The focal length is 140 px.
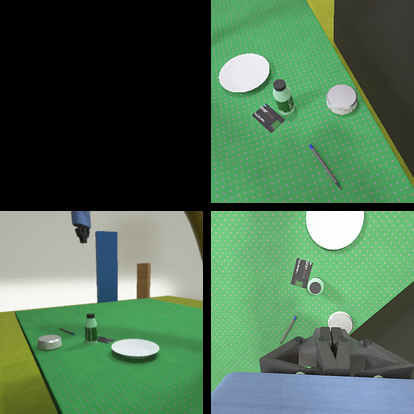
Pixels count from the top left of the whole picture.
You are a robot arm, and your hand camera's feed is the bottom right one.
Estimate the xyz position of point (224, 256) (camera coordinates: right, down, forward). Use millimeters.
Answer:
(-284, -181, 464)

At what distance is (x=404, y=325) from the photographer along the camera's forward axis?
769 millimetres

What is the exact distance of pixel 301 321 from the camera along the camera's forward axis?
20.22 inches

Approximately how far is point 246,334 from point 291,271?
0.293 metres

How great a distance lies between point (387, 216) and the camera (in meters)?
0.405

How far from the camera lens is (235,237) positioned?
445 mm

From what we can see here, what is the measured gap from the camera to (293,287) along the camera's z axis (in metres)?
0.480

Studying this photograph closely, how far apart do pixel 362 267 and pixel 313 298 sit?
0.186 meters

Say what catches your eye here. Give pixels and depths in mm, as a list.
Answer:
- bottle (316, 286): 360 mm
- card (301, 273): 464 mm
- pen (288, 329): 517 mm
- can (340, 321): 468 mm
- plate (334, 227): 418 mm

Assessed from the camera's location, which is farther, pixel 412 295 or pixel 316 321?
pixel 412 295

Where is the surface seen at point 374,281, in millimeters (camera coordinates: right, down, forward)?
(203, -100, 459)

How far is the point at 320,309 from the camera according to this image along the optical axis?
1.631 ft

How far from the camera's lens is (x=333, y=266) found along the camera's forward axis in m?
0.454

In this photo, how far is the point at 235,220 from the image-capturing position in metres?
0.432

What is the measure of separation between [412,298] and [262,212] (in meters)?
0.924

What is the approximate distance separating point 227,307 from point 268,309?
14.8 cm
